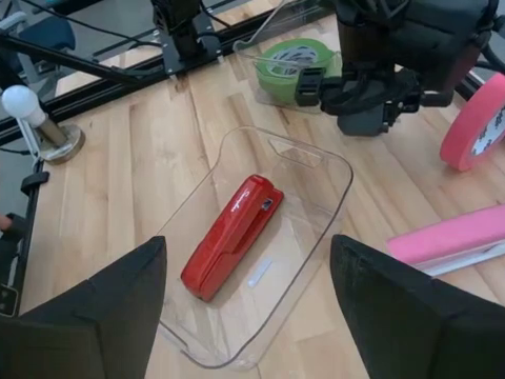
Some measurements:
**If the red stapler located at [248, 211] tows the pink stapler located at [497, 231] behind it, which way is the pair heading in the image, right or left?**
left

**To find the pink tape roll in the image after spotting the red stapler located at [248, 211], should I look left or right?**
right

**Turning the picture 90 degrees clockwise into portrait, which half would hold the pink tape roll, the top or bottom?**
bottom

